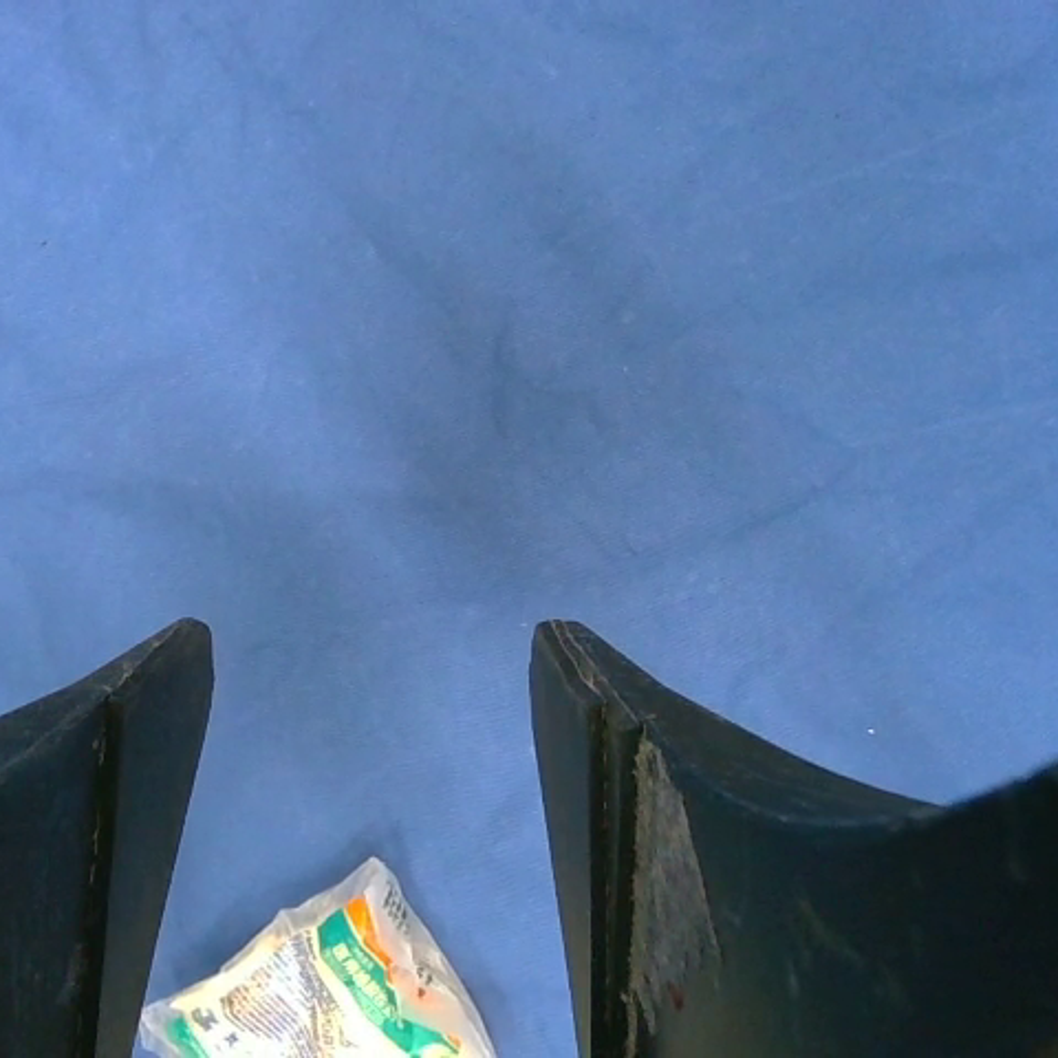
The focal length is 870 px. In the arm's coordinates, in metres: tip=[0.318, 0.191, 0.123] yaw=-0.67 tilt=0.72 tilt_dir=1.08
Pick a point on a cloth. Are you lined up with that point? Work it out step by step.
Cloth: pixel (415, 289)
Spot straight below the gripper: (431, 536)
Offset right in the image ≈ -0.004 m
Offset up in the image ≈ 0.067 m
Image right, in the arm's axes = (cos(yaw), sin(yaw)) = (cos(-0.67), sin(-0.67)) = (0.784, -0.621)
Image up, in the arm's axes = (-sin(yaw), cos(yaw)) = (0.621, 0.784)
Move = offset right × image right + offset up × image up = -0.004 × (0.784, -0.621) + 0.067 × (0.621, 0.784) = (0.038, 0.055) m
Goal = tip + move = (0.318, 0.191) + (0.038, 0.055) = (0.356, 0.246) m
Length of the move = √(0.038² + 0.055²) = 0.067 m
Lined up (within 0.02 m)? 0.067 ≥ 0.02, so no
